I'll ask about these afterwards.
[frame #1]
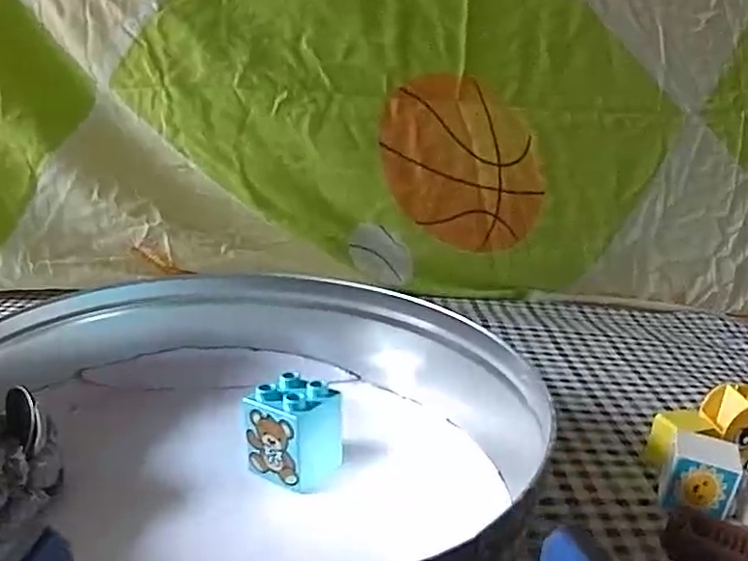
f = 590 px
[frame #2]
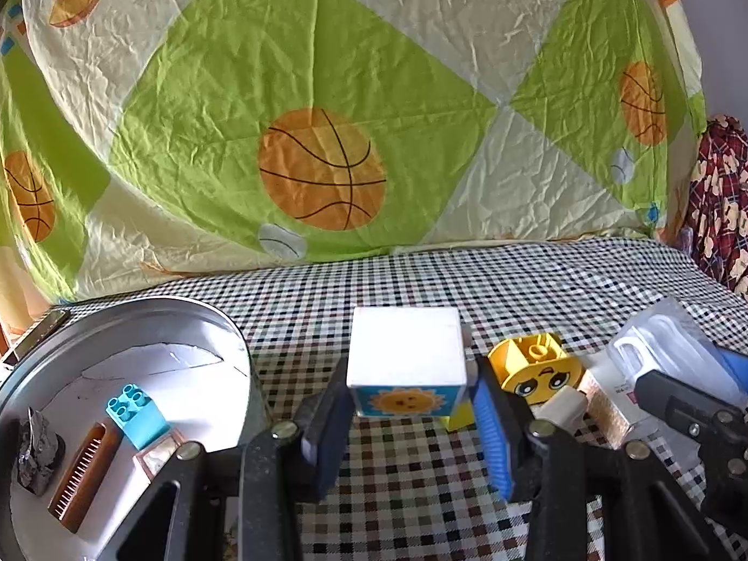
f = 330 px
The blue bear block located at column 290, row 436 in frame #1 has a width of 1.7 in.
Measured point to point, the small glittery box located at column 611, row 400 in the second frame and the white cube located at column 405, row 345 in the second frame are 6.2 in apart.
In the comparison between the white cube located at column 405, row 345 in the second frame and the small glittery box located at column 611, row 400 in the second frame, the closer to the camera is the white cube.
